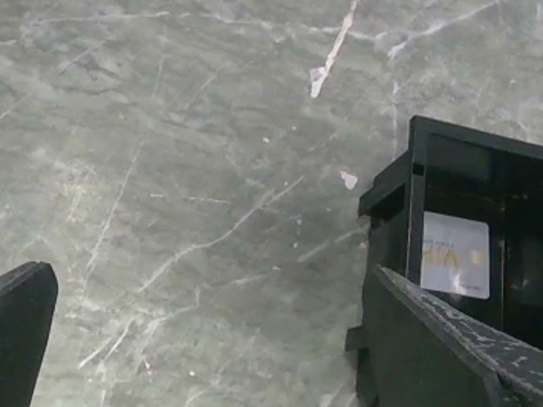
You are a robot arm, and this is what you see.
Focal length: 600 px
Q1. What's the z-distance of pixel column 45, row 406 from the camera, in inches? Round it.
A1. 13 in

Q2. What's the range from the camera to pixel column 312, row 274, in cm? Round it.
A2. 39 cm

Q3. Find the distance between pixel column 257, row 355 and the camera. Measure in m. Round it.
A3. 0.36 m

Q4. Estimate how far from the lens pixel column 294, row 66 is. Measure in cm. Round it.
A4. 43 cm

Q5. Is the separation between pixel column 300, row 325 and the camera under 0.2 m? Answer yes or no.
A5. No

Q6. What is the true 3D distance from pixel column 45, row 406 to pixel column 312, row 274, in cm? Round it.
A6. 18 cm

